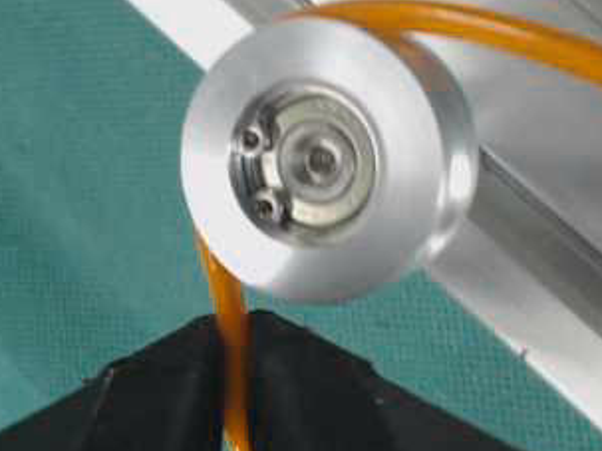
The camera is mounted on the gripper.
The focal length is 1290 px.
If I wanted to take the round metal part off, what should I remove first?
The retaining clip in its center
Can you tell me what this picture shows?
A close-up of a shiny round metal pulley with an orange cord running around it, mounted by silver metal bars above a green surface.
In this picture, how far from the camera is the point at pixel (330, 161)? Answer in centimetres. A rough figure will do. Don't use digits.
Fourteen centimetres
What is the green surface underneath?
The green surface is under the silver metal bars and the round metal part.
